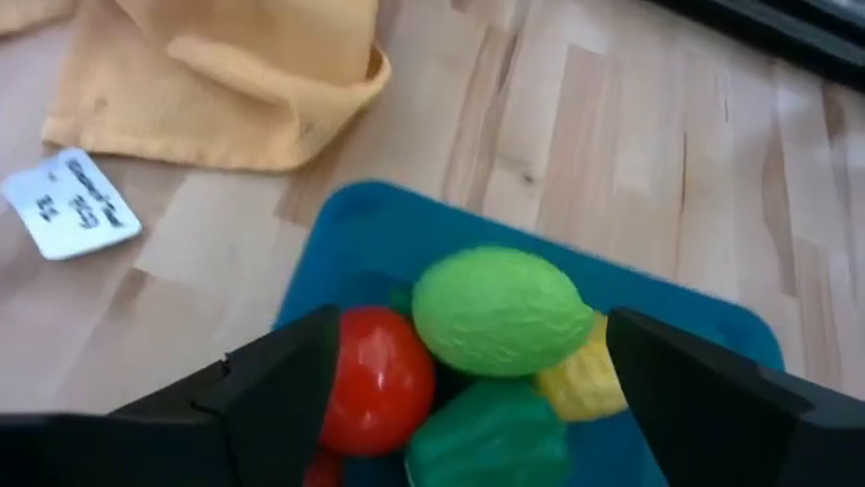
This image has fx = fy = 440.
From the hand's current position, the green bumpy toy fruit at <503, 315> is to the right.
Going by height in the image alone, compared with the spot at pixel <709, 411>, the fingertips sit higher.
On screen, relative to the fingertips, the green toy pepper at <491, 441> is lower.
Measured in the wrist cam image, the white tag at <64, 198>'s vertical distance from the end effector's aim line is 10 mm up.
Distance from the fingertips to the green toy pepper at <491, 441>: 60 mm.
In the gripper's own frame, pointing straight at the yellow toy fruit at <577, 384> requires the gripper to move down.
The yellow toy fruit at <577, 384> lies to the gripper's right.
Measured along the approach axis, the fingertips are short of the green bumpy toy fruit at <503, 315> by 37 mm.
